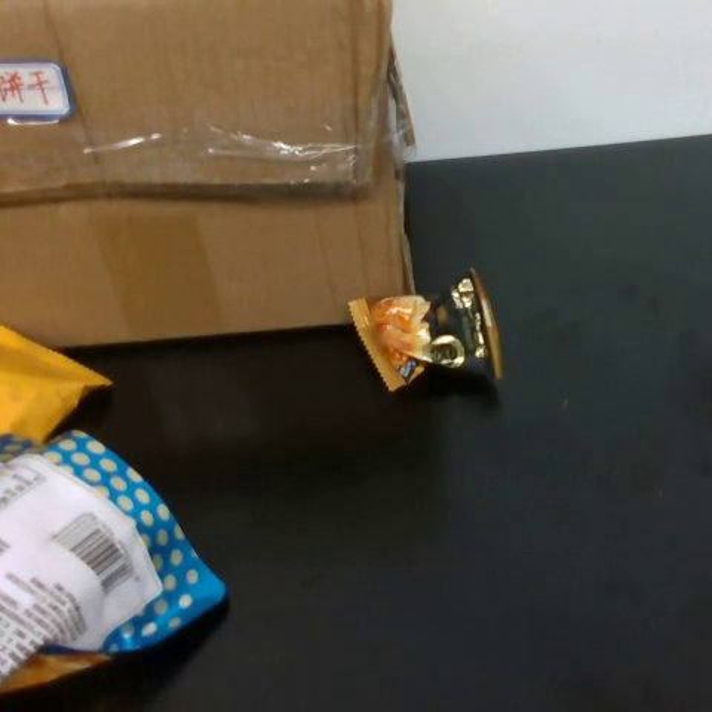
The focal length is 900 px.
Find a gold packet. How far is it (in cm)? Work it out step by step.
Position in the image: (413, 333)
Endpoints: (370, 354), (496, 321)
Apparent size = √((496 - 370)² + (354 - 321)²) = 130 px
Real size ≈ 7.1 cm
Depth = focal length · real size / apparent size = 900 · 7.1 / 130 = 49.2 cm
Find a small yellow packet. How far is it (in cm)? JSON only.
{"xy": [45, 384], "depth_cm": 45.4}
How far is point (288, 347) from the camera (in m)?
0.499
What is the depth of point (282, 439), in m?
0.443
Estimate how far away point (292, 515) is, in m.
0.406
